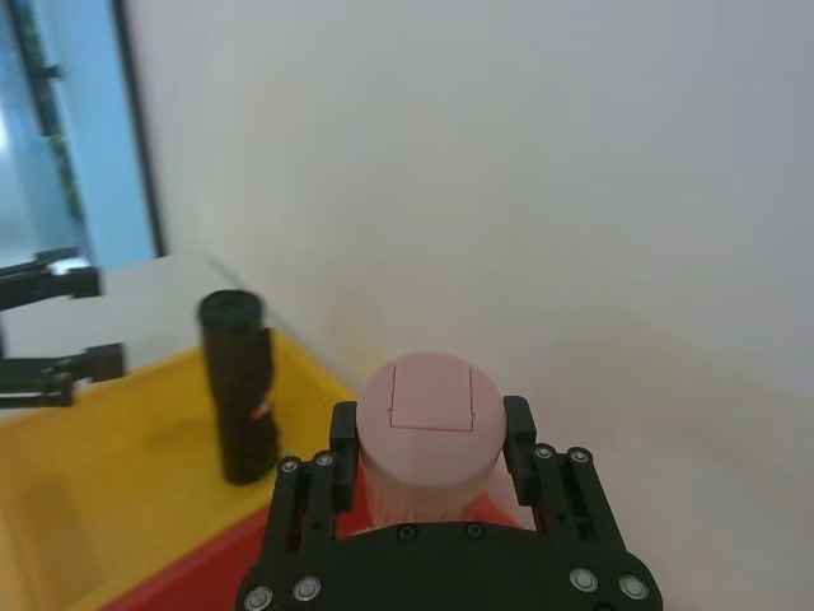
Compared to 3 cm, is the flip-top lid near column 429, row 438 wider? Yes
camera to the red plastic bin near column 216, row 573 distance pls 27.2 cm
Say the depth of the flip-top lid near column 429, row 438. 15.3 cm
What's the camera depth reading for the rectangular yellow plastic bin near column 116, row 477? 39.7 cm
